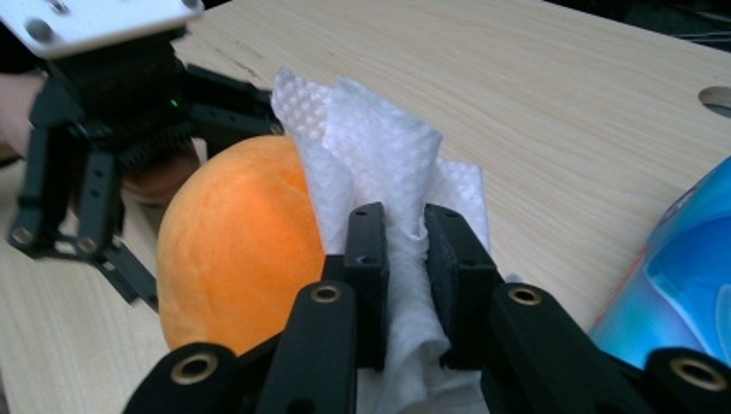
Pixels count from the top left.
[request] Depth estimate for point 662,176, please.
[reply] It's roughly 0.265 meters from the lens.
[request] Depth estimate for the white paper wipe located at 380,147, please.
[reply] It's roughly 0.131 meters from the lens.
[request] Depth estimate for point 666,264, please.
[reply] It's roughly 0.157 meters from the lens.
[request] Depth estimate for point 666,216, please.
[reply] It's roughly 0.212 meters from the lens.
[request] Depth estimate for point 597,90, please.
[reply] It's roughly 0.335 meters from the lens.
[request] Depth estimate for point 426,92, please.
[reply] It's roughly 0.350 meters from the lens.
